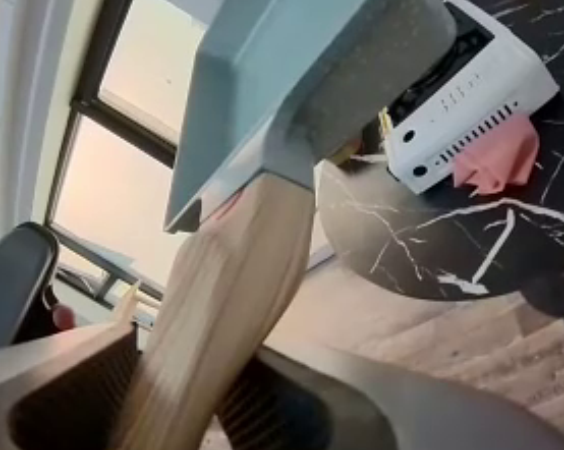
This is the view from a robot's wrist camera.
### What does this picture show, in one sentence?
It shows a gripper holding a blue-grey pan-like object by its wooden handle near a black marble-patterned table with a white appliance and a pink cloth on it.

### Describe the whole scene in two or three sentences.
A gripper with dark ribbed pads holds a wooden handle attached to a blue-grey pan-like object. Behind it, a white appliance with a dark top and a pink cloth rest on a round black table with white marble-like veins. There is a wooden-looking floor below, a dark-framed window on the left, and part of a dark chair-like object beside it.

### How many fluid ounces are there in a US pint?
A US pint contains 16 US fluid ounces.

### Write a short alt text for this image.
A gripper holds a wooden-handled pan near a dark marble-patterned table.

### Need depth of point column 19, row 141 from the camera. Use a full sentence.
The estimated depth of point column 19, row 141 from the camera is 4 feet.

